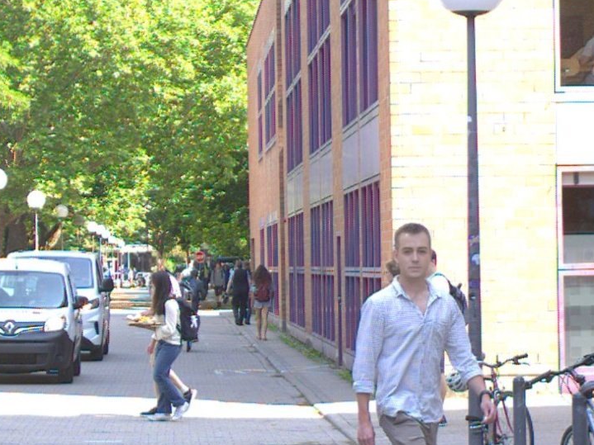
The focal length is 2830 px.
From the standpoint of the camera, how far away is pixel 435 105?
113 feet

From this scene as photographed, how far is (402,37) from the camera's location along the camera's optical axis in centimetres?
4001

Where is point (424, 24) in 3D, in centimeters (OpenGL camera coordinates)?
(154, 237, -3434)

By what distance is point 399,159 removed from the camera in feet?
122

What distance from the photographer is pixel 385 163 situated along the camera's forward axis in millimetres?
40096

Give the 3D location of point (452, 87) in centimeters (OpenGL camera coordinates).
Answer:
(187, 163, -3431)

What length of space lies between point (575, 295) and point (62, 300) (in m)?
10.3

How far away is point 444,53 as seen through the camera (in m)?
34.3

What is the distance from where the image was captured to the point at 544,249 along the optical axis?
3430cm

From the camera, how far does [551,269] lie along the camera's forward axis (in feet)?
113

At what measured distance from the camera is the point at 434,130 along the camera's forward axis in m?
34.3

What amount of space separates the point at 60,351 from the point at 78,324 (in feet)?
3.13

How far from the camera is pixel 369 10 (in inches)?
1735

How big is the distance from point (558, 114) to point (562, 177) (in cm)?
76

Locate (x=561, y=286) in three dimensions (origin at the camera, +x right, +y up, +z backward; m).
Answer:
(3.20, -0.77, -34.31)
